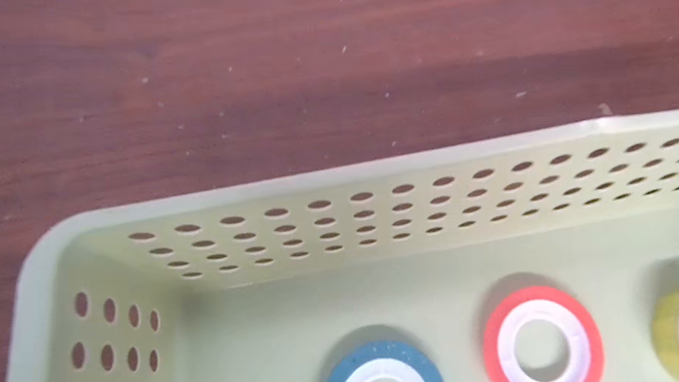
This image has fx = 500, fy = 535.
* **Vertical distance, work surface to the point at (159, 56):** 0.0 centimeters
